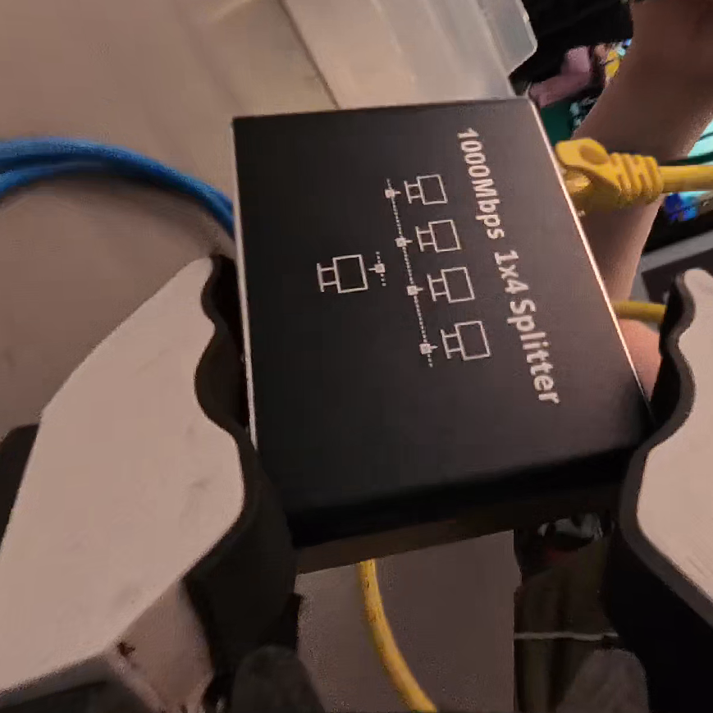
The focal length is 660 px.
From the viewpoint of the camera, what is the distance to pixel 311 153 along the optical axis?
12.0cm

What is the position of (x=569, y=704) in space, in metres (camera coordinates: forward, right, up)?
(0.057, 0.019, -0.030)

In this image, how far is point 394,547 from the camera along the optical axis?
107 mm

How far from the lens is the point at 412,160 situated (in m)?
0.118

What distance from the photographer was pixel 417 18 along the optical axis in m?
0.349

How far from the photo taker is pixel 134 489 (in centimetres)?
8.4

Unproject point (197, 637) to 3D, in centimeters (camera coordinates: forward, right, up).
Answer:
(7.2, -1.5, -2.8)

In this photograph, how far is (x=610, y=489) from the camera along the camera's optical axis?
0.101 metres

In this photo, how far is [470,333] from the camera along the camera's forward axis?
0.104 metres

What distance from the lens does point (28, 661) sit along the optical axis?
69 millimetres

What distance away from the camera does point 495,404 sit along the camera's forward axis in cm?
10.1
